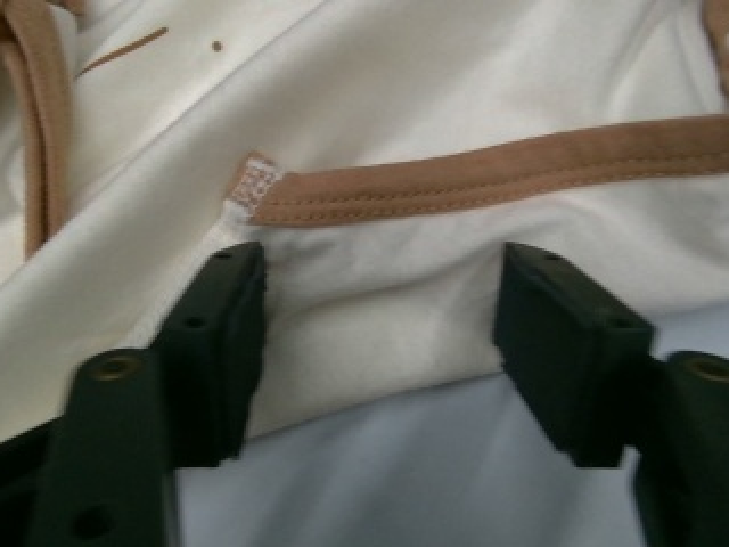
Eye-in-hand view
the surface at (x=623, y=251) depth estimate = 10 centimeters
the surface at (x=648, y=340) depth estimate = 7 centimeters
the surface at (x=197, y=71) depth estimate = 12 centimeters
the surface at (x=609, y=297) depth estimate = 8 centimeters
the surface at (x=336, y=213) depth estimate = 10 centimeters
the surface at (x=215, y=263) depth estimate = 9 centimeters
